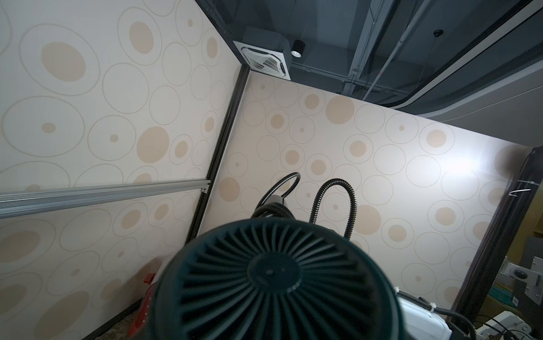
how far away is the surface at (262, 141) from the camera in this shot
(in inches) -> 33 inches
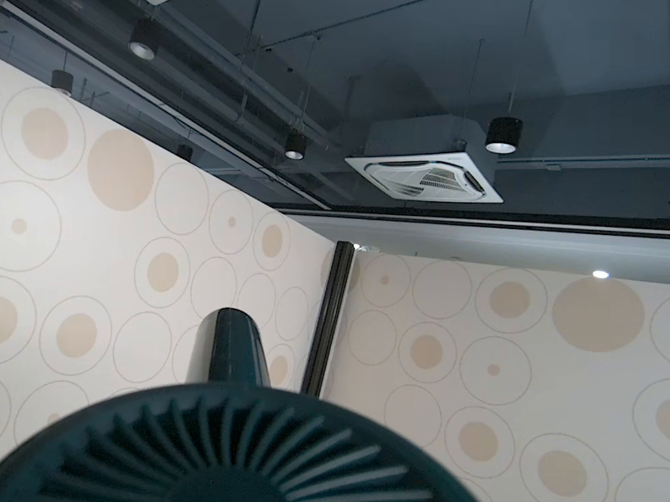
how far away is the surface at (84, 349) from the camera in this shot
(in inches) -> 22 inches
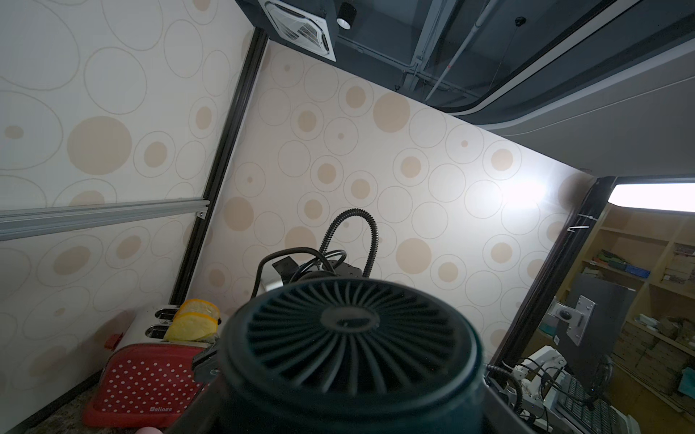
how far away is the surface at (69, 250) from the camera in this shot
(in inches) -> 18 inches
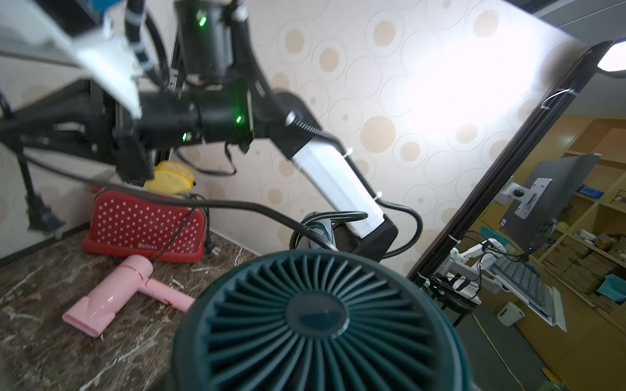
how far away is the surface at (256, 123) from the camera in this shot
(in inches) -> 10 inches
